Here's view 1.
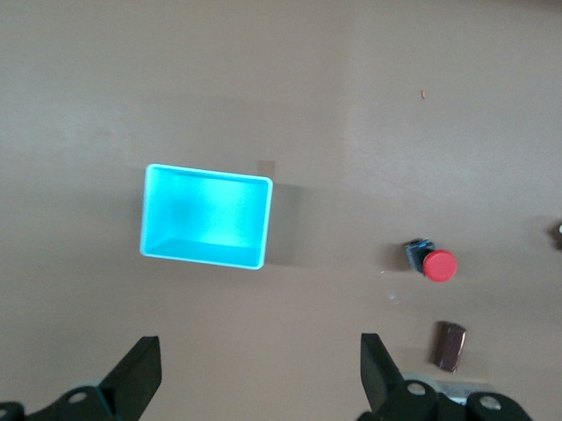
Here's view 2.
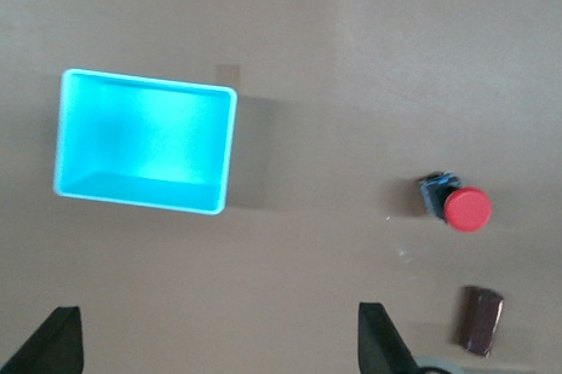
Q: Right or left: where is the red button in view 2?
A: right
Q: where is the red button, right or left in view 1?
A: right
